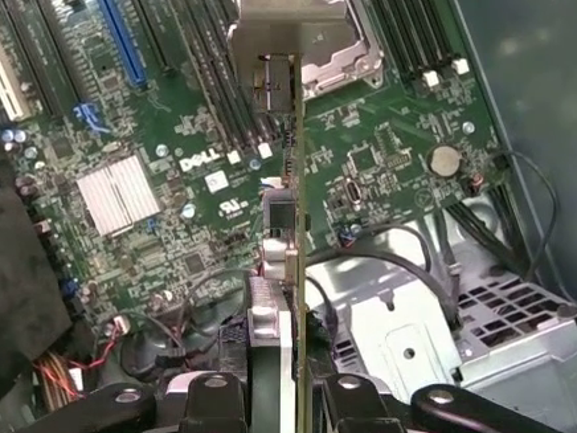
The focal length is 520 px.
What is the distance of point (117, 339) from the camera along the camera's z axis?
0.356 meters

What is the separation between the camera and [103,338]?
359 millimetres

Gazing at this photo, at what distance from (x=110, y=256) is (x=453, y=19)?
10.94 inches

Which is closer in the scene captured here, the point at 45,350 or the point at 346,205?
the point at 45,350

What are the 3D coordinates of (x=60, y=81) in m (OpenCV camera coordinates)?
(-0.152, -0.090, 0.331)

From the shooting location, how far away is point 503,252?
1.226 feet

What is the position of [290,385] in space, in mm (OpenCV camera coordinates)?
(0, 43, 136)

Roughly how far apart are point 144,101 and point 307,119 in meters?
0.109

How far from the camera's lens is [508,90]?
32.0cm

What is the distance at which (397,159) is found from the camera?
0.355m

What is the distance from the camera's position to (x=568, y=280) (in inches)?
13.85

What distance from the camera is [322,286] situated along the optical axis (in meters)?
0.372

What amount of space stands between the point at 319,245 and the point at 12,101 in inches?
8.78

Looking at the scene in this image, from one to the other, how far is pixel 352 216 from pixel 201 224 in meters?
0.102

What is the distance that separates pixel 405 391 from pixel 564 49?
189 mm

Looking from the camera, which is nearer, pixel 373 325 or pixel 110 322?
pixel 373 325

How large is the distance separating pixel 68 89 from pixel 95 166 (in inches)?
2.14

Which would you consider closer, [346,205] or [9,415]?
[9,415]

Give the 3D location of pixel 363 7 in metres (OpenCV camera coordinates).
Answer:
(0.048, -0.136, 0.334)

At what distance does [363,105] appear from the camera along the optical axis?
0.348 m

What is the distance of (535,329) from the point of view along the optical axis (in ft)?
0.985

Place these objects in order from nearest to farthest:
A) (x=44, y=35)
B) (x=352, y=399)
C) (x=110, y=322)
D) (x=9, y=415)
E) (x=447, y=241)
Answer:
1. (x=352, y=399)
2. (x=9, y=415)
3. (x=44, y=35)
4. (x=110, y=322)
5. (x=447, y=241)

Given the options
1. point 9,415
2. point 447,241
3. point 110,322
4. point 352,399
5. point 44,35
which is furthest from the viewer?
point 447,241
